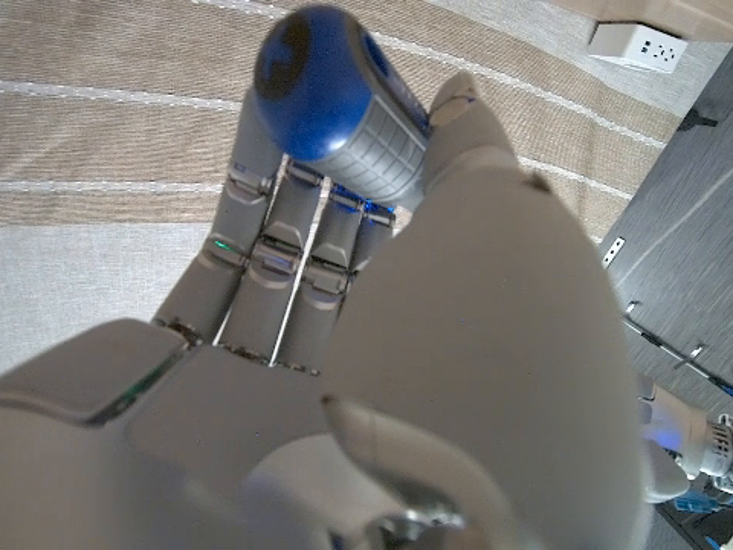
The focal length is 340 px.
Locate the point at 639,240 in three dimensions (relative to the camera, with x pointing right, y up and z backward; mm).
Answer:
(1347, 154, -1821)

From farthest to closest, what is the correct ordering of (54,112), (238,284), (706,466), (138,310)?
(138,310), (54,112), (706,466), (238,284)

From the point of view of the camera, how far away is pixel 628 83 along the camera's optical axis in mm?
729

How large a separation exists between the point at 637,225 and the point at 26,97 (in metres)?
2.27

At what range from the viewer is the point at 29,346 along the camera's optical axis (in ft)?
1.66

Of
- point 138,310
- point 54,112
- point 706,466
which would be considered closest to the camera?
point 706,466

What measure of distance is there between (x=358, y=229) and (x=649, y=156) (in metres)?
0.98

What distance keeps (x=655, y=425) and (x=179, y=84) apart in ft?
2.06

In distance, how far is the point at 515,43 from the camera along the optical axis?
0.59 metres

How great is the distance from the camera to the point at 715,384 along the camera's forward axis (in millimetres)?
1562

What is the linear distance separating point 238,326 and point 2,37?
1.661 feet

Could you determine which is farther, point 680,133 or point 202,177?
point 680,133

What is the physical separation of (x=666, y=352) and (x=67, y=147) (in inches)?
89.13

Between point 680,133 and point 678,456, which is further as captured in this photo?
point 680,133

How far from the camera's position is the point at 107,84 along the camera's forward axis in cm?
40.0

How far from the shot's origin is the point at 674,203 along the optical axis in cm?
169.6

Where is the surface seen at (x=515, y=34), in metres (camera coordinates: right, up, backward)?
(0.238, 0.360, -0.586)

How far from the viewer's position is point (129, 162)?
44.6cm

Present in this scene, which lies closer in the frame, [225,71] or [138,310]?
[225,71]

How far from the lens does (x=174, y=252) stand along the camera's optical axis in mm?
528

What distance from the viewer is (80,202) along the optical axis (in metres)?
0.44

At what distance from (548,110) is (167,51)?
65.0 cm

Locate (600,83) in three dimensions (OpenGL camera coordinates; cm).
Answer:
(44.4, 33.8, -70.2)
